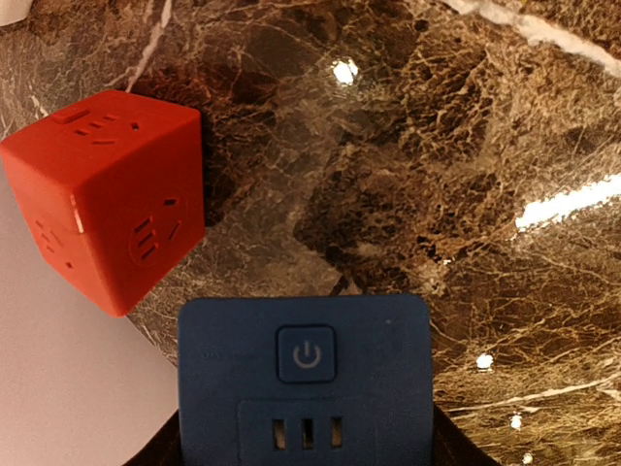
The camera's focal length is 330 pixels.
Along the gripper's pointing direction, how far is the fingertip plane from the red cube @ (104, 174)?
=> approx. 1.5 centimeters
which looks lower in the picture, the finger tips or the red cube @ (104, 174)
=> the finger tips
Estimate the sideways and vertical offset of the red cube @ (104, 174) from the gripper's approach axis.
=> 5.6 centimeters left and 7.0 centimeters up
